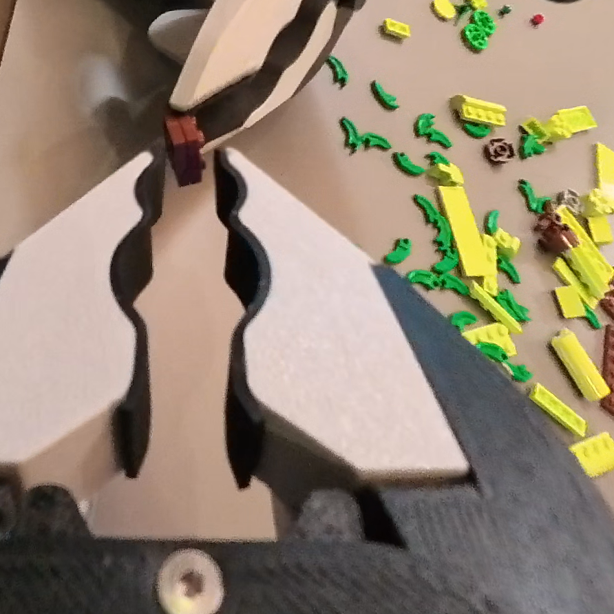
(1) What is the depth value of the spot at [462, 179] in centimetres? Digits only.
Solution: 30.4
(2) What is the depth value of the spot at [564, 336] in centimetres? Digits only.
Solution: 31.7
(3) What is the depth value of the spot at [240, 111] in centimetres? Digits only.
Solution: 16.7
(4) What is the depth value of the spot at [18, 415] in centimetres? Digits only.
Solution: 6.7
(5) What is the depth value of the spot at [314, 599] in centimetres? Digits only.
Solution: 5.6
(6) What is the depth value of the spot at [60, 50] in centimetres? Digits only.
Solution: 19.7
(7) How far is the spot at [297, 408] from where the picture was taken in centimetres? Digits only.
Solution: 7.5
